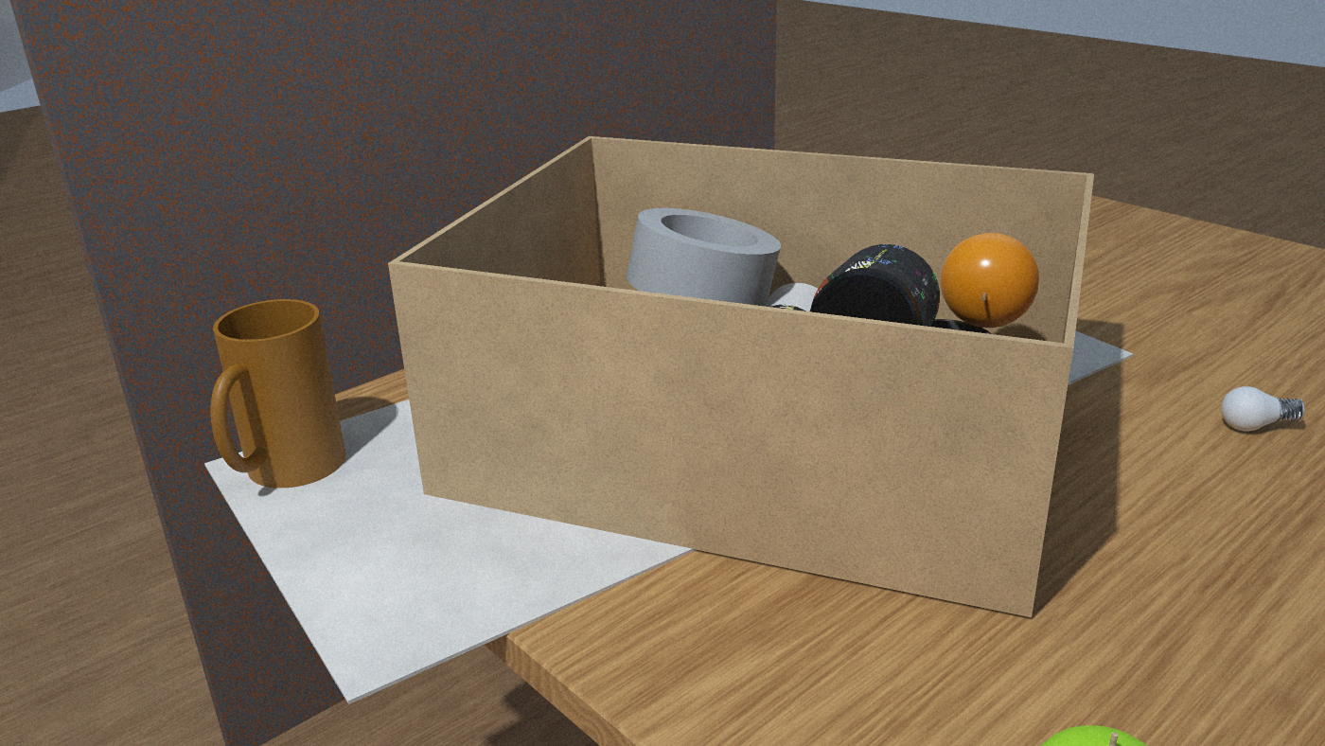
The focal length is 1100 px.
**Question:** What's the depth to the spot at (1001, 55)? Answer in a sentence.
**Answer:** Its depth is about 481.4cm.

**Question:** does the spot at (909, 33) exceed 200cm in distance from the camera
True or false?
**Answer:** True

**Question:** Work out how far the spot at (317, 417) is from the camera's viewpoint. Tell me briefly.
**Answer:** Roughly 76.3cm.

**Question:** What distance is the mug at (276, 395) from the camera at? Tell me briefly.
**Answer:** 73.9cm from the camera.

